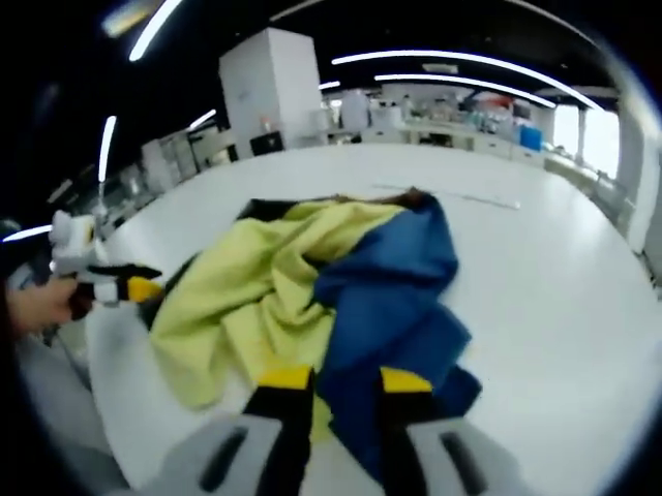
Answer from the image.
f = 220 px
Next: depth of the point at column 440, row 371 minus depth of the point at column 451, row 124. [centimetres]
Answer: -352.8 centimetres.
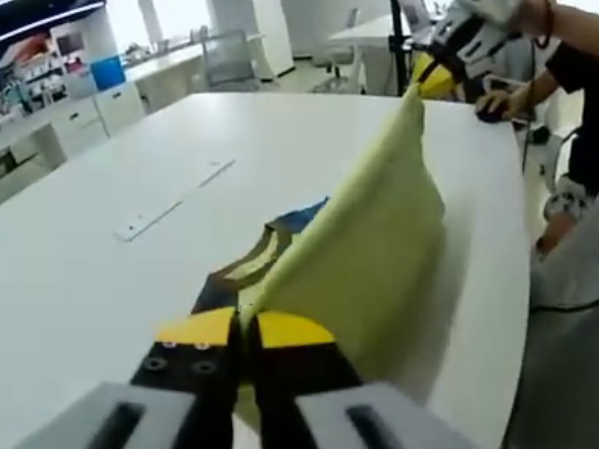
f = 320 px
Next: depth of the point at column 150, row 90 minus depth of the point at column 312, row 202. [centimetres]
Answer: 208.4 centimetres.
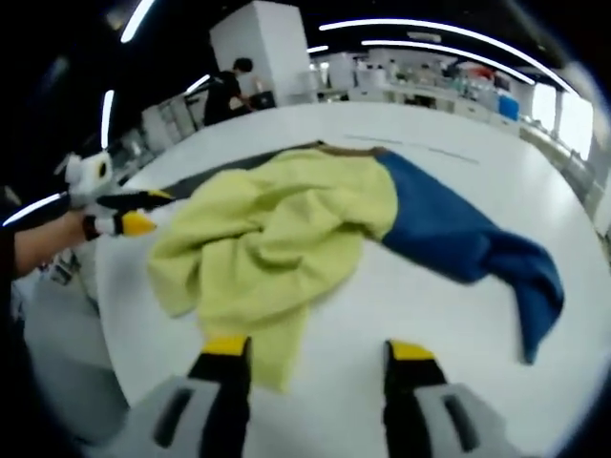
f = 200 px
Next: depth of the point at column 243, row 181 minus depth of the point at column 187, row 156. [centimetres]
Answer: -39.9 centimetres.
